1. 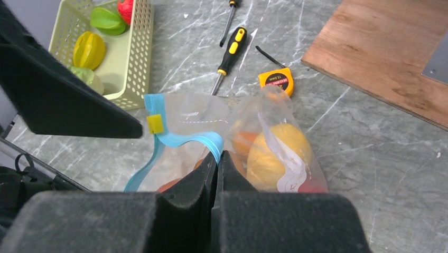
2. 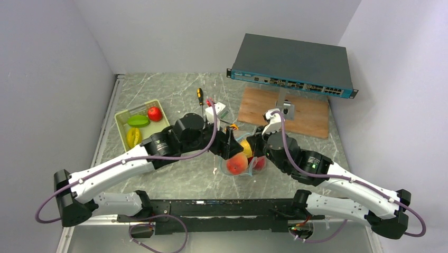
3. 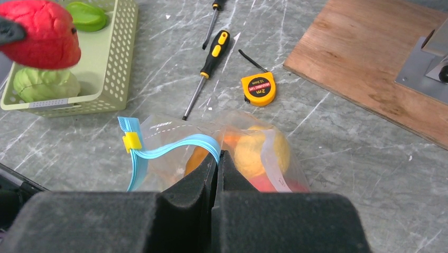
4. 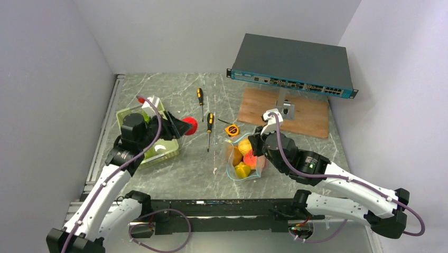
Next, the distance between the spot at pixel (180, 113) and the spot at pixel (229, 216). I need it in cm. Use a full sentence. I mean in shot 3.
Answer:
Taking depth into account, the spot at pixel (180, 113) and the spot at pixel (229, 216) are 41.4 cm apart.
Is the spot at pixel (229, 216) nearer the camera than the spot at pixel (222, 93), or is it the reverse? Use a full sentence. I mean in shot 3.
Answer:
Comparing the spot at pixel (229, 216) and the spot at pixel (222, 93), the smaller distance from the camera belongs to the spot at pixel (229, 216).
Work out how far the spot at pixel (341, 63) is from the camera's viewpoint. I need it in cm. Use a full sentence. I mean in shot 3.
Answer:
The range from the camera to the spot at pixel (341, 63) is 39.5 cm.
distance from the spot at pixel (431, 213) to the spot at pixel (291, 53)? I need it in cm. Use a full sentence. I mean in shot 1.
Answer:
The distance of the spot at pixel (431, 213) from the spot at pixel (291, 53) is about 32.3 cm.
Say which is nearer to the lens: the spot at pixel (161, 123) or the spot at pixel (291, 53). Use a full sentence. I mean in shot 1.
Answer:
Looking at the spot at pixel (161, 123) and the spot at pixel (291, 53), what sits nearer the lens is the spot at pixel (161, 123).
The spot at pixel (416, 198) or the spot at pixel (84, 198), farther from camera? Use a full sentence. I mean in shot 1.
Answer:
Of the two, the spot at pixel (416, 198) and the spot at pixel (84, 198), the farther is the spot at pixel (416, 198).
